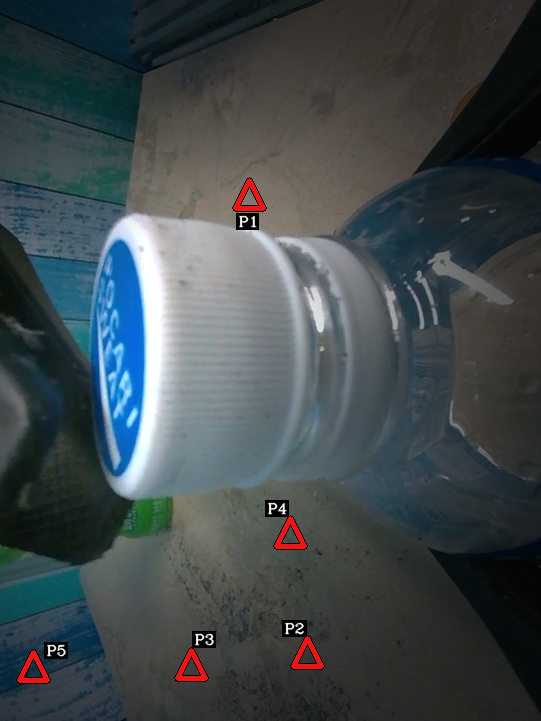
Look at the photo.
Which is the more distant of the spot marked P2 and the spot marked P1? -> the spot marked P1
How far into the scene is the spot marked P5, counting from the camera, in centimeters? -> ~55.7 centimetres
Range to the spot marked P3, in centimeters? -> ~38.2 centimetres
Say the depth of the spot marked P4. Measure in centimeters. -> ~27.8 centimetres
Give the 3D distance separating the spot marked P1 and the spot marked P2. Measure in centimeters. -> ~30.5 centimetres
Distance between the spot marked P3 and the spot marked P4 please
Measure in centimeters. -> ~20.6 centimetres
